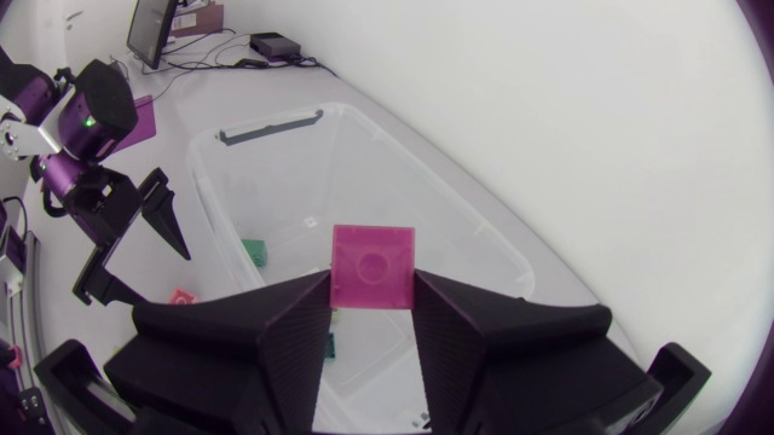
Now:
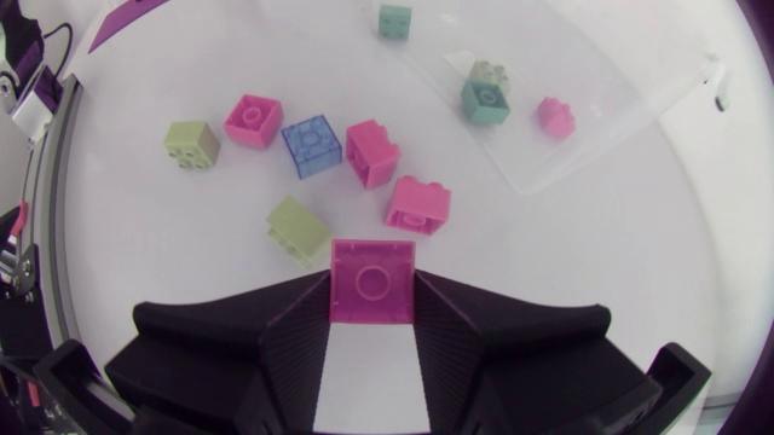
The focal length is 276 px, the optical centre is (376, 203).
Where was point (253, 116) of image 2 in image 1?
hidden
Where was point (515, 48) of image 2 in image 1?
hidden
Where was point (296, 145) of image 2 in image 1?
hidden
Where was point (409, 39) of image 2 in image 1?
[268, 263]
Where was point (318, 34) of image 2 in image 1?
[201, 260]
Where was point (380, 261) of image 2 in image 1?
moved
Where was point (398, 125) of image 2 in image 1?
hidden
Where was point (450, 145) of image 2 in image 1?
hidden
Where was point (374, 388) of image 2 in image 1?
out of view
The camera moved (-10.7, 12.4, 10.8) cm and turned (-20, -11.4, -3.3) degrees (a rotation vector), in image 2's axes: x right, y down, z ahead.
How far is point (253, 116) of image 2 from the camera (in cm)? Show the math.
Match in image 1: hidden, so can't triangulate
Depth by eye: about 17.5 cm
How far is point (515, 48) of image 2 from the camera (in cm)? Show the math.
Match in image 1: hidden, so can't triangulate
Depth by eye: about 28.2 cm
